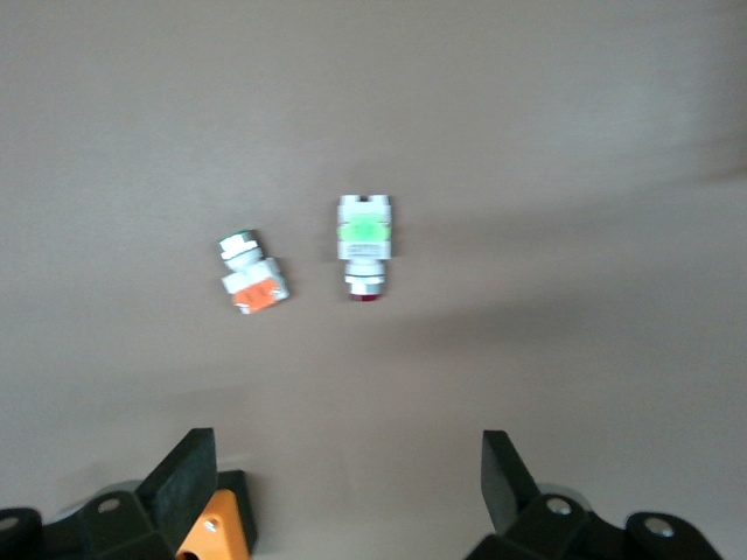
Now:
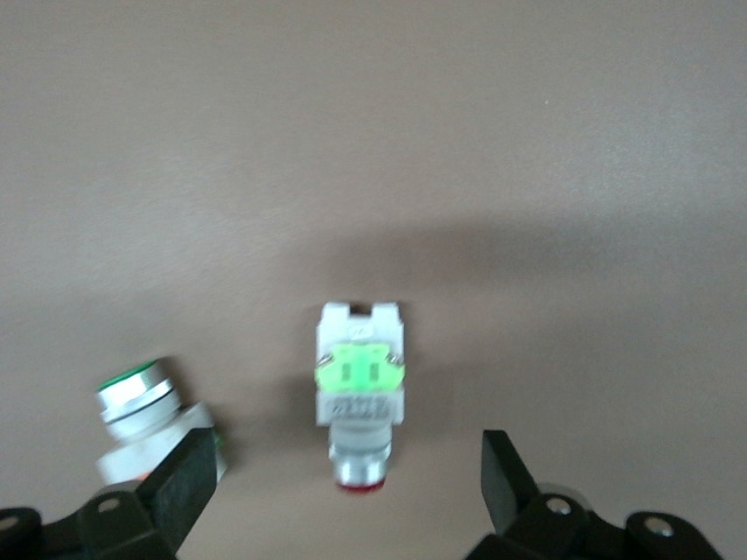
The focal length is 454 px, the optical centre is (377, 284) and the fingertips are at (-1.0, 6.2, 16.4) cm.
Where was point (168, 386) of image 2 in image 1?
[256, 244]
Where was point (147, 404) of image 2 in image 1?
[245, 251]
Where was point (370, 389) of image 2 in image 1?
[369, 239]
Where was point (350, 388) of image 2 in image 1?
[358, 239]
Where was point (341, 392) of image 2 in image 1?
[353, 241]
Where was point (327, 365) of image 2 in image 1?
[345, 226]
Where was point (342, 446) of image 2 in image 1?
[354, 272]
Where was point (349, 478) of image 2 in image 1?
[357, 292]
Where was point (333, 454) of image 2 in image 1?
[348, 277]
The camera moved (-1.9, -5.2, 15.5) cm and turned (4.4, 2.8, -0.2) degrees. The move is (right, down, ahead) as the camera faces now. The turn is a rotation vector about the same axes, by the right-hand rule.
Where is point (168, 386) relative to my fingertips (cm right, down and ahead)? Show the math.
In image 1: (256, 244)
Lens distortion: small
Without the rotation = (256, 244) rotated by (-4.4, -2.8, 0.2) degrees = (232, 278)
Shift in y = 278 - 386 = -108 px
Pixels from centre = 278 - 284 = -6 px
Depth = (focal length × move down - pixels from centre × move ahead) / shift = (454 × (-5.2) - (-6) × 15.5) / (-108) = (-2360.8 - (-93)) / (-108) = -2267.8 / (-108) = 21.0 cm
Right of the camera = (x - centre x) × depth / focal length = (168 - 377) × 21.0 / 454 = -9.7 cm
Down from the camera = (y - centre y) × depth / focal length = (386 - 284) × 21.0 / 454 = 4.7 cm
From the fingertips = (right, down, depth) - fingertips = (-9.7, 4.7, 21.0) - (-1.0, 6.2, 16.4) = (-8.7, -1.5, 4.6) cm
Would closing now pinch that exact spot? no
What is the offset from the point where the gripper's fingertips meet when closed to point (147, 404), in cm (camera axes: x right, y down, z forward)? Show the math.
In image 1: (245, 251)
Lens distortion: small
Without the rotation = (245, 251) rotated by (-4.4, -2.8, 0.2) degrees = (221, 285)
Shift in y = 285 - 404 = -119 px
Pixels from centre = 285 - 284 = 1 px
Depth = (focal length × move down - pixels from centre × move ahead) / shift = (454 × (-5.2) - 1 × 15.5) / (-119) = (-2360.8 - 15.5) / (-119) = -2376.3 / (-119) = 20.0 cm
Right of the camera = (x - centre x) × depth / focal length = (147 - 377) × 20.0 / 454 = -10.1 cm
Down from the camera = (y - centre y) × depth / focal length = (404 - 284) × 20.0 / 454 = 5.3 cm
From the fingertips = (right, down, depth) - fingertips = (-10.1, 5.3, 20.0) - (-1.0, 6.2, 16.4) = (-9.1, -0.9, 3.6) cm
Would closing now pinch that exact spot? no
